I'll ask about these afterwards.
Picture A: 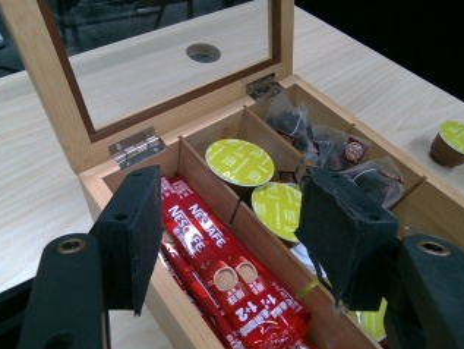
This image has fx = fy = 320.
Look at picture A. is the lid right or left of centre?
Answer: left
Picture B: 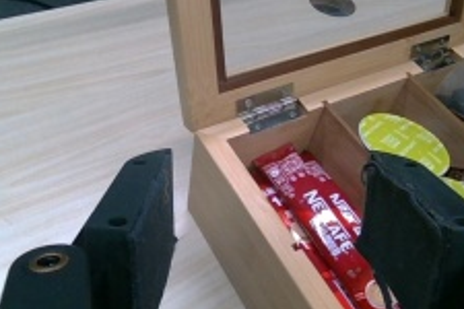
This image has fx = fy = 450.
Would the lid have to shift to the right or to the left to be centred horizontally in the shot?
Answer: left
